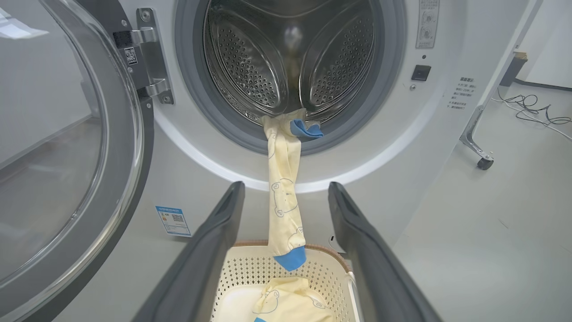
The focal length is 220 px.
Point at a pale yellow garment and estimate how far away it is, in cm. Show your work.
Pixel: (287, 239)
Edge pixels: (283, 114), (291, 249)
Apparent span = sqrt((291 - 283)^2 + (249 - 114)^2) = 135 px
Actual span: about 25.2 cm
Distance from the camera = focal length * actual span / apparent span = 220 * 25.2 / 135 = 41.1 cm
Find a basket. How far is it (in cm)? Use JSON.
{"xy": [251, 266], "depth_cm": 45.6}
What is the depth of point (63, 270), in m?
0.172
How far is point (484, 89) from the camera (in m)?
0.297
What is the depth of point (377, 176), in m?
0.399
